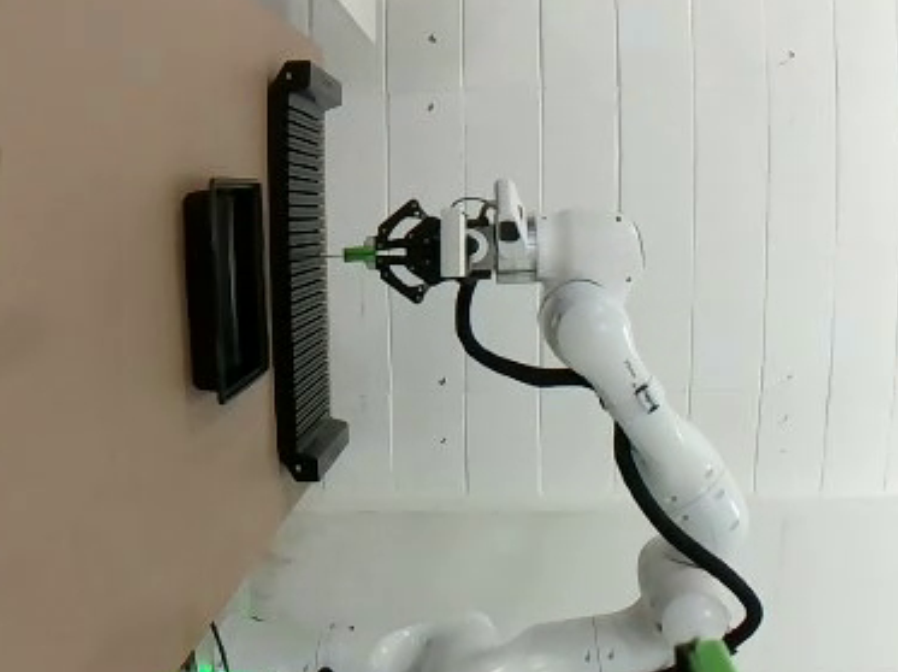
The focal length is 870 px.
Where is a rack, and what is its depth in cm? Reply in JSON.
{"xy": [299, 297], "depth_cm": 97.7}
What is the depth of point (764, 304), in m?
2.03
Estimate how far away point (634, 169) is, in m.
1.99
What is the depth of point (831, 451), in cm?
208.8
